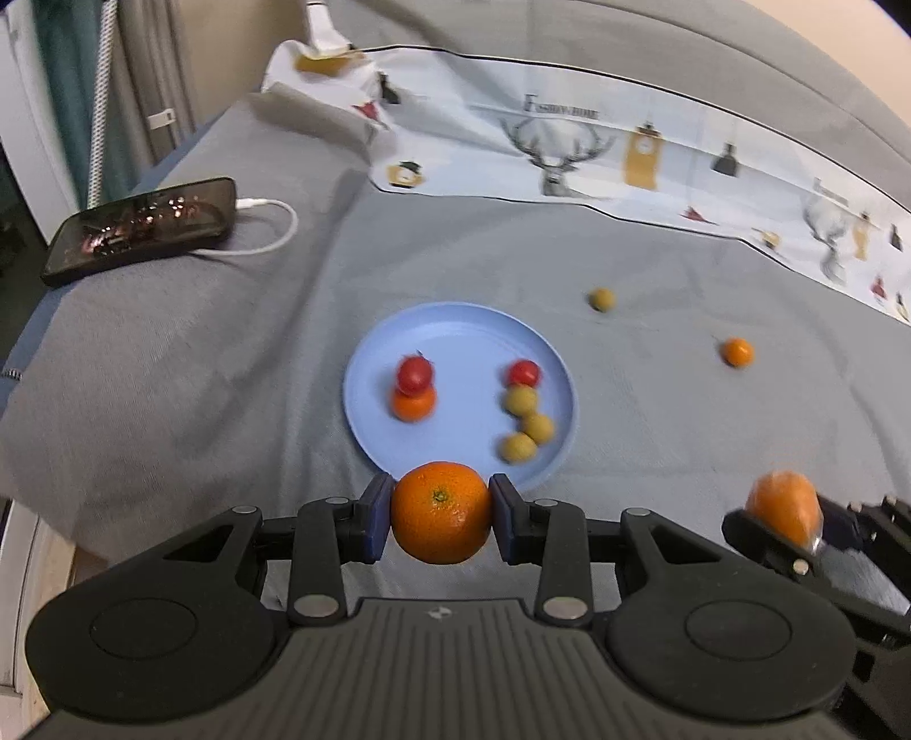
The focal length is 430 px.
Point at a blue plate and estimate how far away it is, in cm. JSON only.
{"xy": [456, 336], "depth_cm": 40.1}
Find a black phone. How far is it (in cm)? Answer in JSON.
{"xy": [143, 228], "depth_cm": 22.7}
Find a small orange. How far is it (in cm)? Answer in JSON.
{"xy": [738, 352], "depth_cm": 41.2}
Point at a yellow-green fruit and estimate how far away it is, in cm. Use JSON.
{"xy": [601, 298], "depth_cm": 45.1}
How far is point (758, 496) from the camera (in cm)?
14.0
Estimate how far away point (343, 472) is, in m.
0.316
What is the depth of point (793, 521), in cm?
12.1
